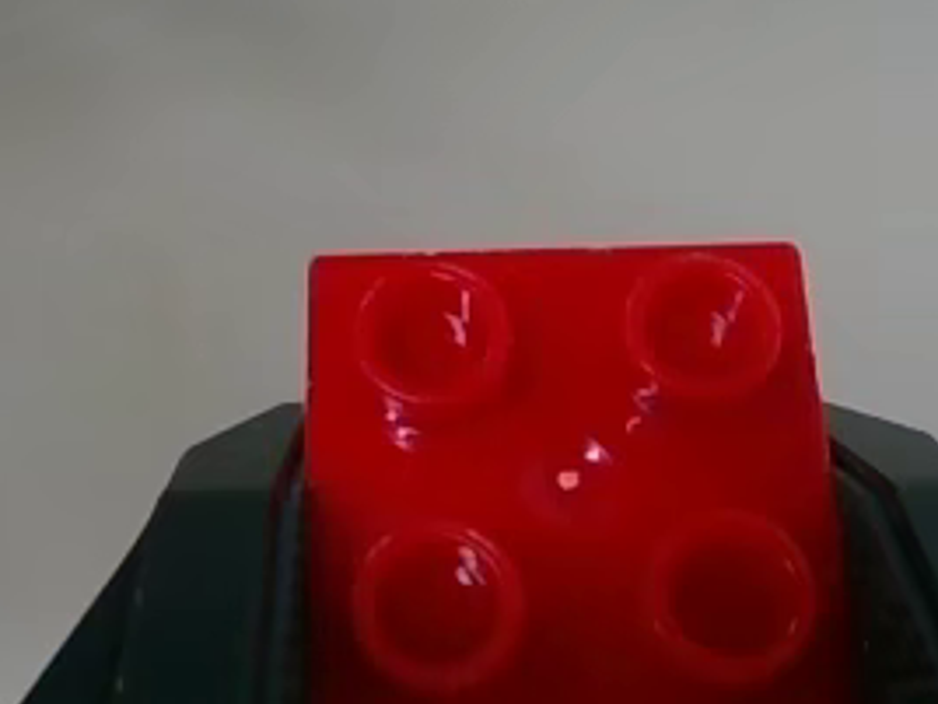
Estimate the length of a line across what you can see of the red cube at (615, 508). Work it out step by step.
Real size ≈ 3.0 cm
Endpoints: (308, 517), (833, 502)
Size in pixels = √((833 − 308)² + (517 − 502)²) = 525 px
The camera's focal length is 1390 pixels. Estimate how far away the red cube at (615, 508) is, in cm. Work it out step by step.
Depth = focal length × real size ÷ size in pixels = 1390 × 3.0 ÷ 525 = 7.9 cm
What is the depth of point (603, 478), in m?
0.079
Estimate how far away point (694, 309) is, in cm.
8.2
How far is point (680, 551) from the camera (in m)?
0.076
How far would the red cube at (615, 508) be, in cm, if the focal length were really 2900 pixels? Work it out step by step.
Depth = focal length × real size ÷ size in pixels = 2900 × 3.0 ÷ 525 = 16.6 cm
